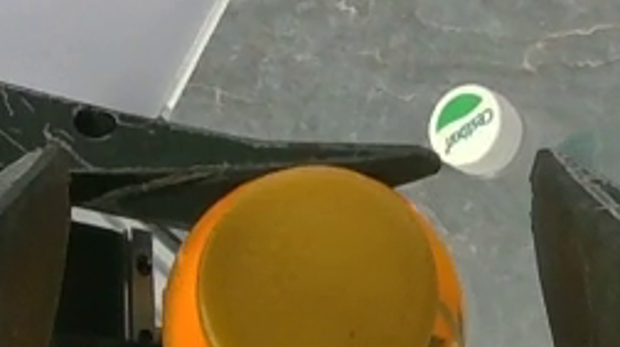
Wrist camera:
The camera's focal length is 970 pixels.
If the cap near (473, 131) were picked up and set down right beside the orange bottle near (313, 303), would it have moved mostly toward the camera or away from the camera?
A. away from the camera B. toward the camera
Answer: B. toward the camera
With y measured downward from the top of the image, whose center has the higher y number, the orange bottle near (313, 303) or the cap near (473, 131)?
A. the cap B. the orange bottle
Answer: B. the orange bottle
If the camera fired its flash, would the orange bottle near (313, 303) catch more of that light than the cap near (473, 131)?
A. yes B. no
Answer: A. yes
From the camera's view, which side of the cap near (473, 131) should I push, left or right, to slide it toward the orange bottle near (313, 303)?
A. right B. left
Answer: A. right
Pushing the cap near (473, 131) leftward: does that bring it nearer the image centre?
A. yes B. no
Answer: A. yes
